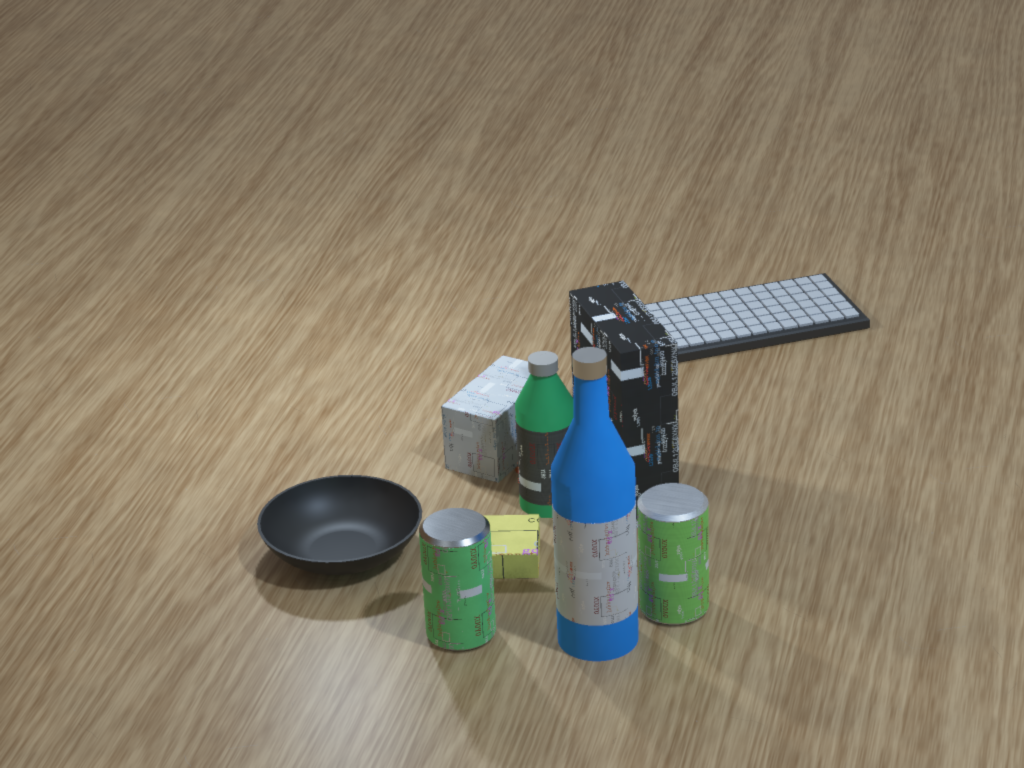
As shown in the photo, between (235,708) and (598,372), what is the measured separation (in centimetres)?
45.4

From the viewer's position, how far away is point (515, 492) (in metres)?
2.518

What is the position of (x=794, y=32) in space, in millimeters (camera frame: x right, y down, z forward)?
(424, -528, 3651)

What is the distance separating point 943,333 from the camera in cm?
278.6

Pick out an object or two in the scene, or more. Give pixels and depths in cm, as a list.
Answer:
- keyboard (758, 316): 280.8 cm
- box (485, 422): 250.8 cm

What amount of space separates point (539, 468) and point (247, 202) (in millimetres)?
895

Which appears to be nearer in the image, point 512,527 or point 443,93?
point 512,527

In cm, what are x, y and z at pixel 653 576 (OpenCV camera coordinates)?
(13.2, 18.0, 227.0)

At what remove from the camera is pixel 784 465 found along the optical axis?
2.543 metres

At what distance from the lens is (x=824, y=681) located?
7.236ft

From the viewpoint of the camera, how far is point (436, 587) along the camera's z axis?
2.239 m

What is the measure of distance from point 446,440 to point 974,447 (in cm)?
55.6

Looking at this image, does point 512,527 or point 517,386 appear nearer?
point 512,527

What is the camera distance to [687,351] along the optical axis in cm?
274.6

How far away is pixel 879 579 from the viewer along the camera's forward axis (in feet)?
7.701

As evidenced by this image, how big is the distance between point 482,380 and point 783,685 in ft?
1.771

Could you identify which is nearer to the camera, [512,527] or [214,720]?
[214,720]

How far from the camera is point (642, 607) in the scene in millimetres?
2304
